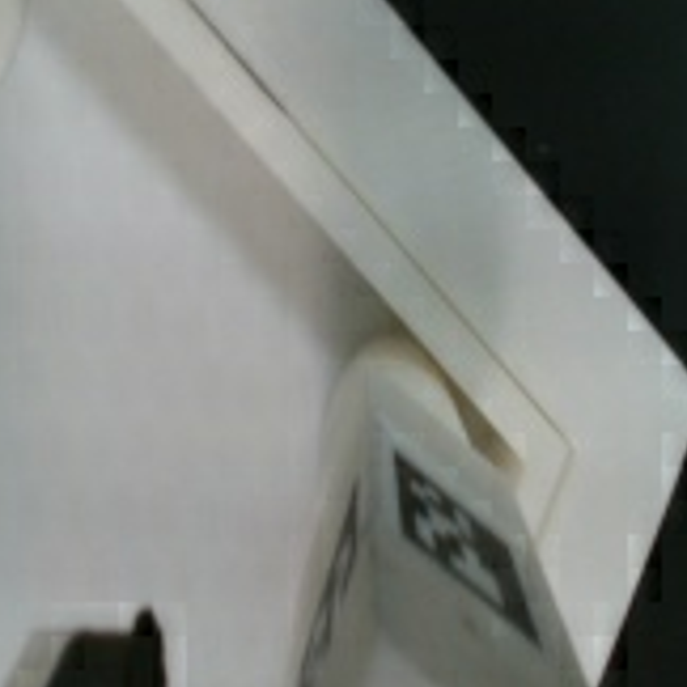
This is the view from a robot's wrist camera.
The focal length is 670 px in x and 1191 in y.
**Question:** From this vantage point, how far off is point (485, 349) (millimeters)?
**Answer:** It's about 135 mm away.

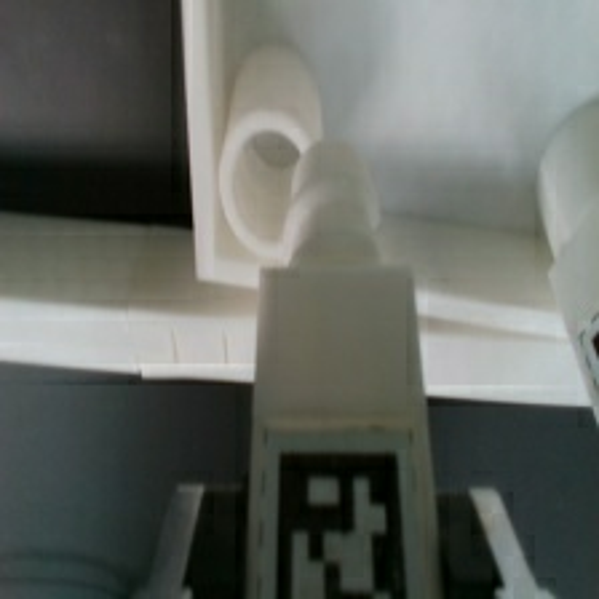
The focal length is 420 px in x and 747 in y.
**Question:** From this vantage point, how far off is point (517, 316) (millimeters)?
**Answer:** It's about 156 mm away.

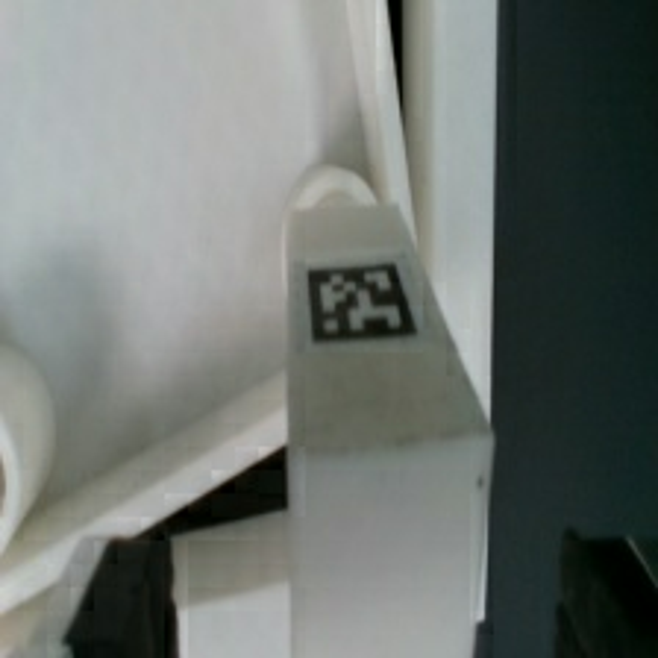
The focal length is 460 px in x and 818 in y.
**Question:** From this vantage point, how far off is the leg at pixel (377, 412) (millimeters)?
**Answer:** It's about 73 mm away.

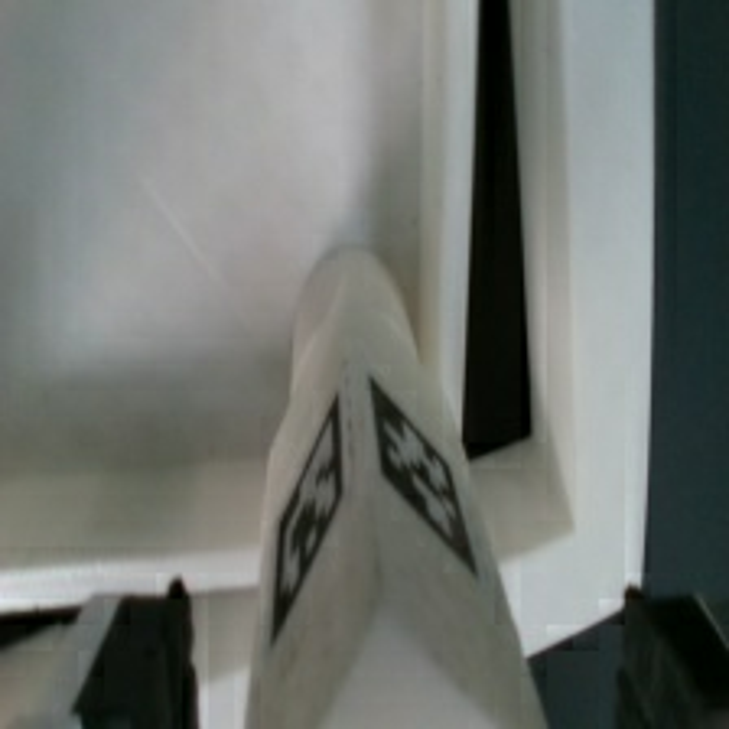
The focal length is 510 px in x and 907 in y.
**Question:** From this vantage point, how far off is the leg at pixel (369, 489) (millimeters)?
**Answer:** It's about 70 mm away.

